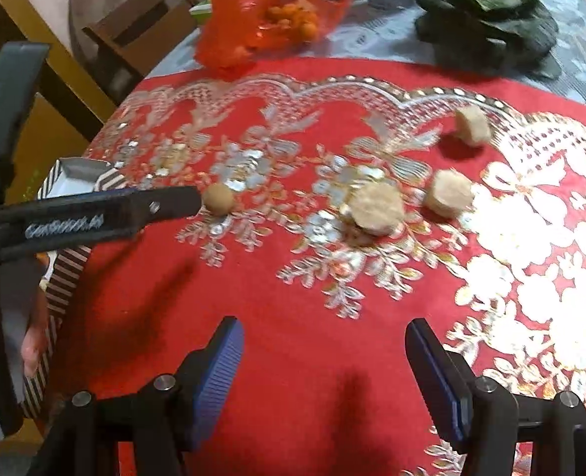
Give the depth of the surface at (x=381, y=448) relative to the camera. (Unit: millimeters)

133 mm

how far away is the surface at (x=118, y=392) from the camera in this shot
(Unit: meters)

0.202 m

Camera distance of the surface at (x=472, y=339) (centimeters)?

14.2 cm

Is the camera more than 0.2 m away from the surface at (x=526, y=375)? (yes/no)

No

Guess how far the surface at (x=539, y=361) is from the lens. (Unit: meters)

0.120 m

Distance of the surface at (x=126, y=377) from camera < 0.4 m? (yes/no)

Yes

